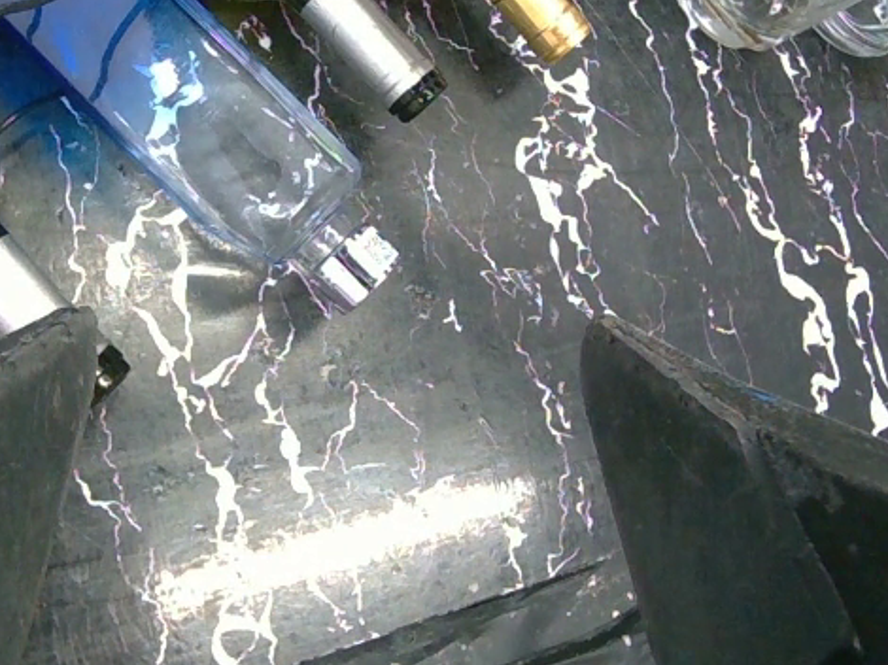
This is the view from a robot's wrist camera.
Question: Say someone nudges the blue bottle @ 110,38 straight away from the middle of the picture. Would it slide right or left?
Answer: left

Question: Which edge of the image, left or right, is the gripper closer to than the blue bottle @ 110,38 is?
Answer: right

